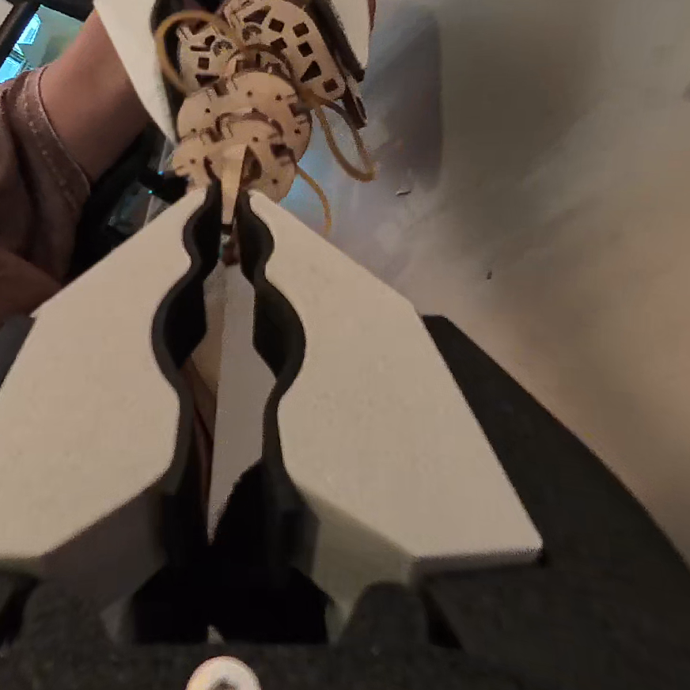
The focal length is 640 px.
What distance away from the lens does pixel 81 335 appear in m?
0.087

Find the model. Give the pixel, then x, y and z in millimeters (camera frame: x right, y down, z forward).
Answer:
(249,76), at (-24, -67, 148)

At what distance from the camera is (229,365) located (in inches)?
11.29

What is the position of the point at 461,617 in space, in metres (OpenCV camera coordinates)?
(0.010, 0.024, 0.065)

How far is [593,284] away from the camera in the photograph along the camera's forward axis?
156 millimetres

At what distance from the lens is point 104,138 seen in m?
0.420

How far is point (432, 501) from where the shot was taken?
7.4 cm

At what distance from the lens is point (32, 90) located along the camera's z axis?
39.8cm

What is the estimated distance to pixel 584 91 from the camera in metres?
0.183

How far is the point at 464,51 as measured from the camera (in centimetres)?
24.0
